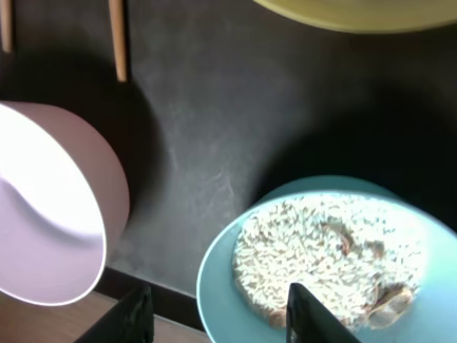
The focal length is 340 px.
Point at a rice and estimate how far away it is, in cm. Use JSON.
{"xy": [337, 243], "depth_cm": 16.9}
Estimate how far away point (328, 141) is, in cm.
16.4
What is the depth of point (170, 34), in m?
0.164
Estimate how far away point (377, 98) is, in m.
0.151
